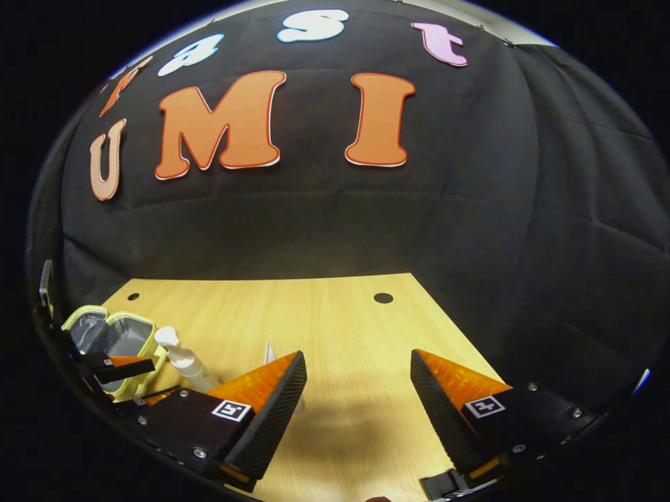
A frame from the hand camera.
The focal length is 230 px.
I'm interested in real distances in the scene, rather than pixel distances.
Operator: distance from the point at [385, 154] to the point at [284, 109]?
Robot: About 283 mm.
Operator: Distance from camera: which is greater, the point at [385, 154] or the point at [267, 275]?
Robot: Probably the point at [267, 275].
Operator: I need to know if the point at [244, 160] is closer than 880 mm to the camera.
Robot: yes
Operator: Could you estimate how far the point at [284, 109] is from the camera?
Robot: Maybe 410 mm.
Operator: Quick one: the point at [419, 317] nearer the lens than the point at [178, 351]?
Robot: no
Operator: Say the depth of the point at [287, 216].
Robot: The point at [287, 216] sits about 558 mm away.
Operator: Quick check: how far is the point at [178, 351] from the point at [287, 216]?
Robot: roughly 434 mm
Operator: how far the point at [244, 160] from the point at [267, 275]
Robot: They're about 374 mm apart.
